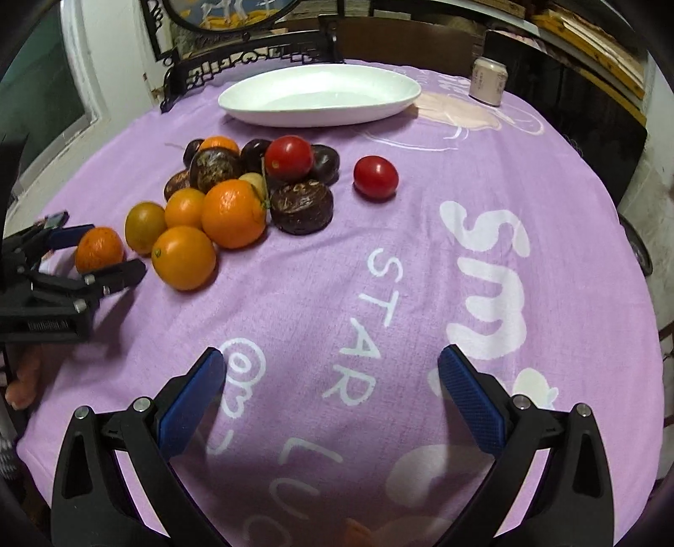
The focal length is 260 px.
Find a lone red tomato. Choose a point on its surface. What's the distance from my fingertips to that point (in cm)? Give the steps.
Where the fingertips would meet: at (336, 346), depth ≈ 12.9 cm
Lone red tomato: at (376, 177), depth ≈ 15.8 cm
Ahead = object depth − fingertip depth = 15.8 − 12.9 = 2.9 cm
Right of the fingertips ≈ 2.6 cm
Down from the fingertips ≈ -9.9 cm
Straight-line distance = √(ahead² + right² + down²) = √(2.9² + 2.6² + (-9.9)²) = 10.6 cm
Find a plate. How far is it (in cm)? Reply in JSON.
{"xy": [320, 99], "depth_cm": 28.7}
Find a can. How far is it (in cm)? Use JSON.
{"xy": [487, 82], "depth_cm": 30.0}
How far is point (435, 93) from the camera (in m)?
0.333
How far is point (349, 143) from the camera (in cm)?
22.0
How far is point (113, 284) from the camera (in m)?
0.113
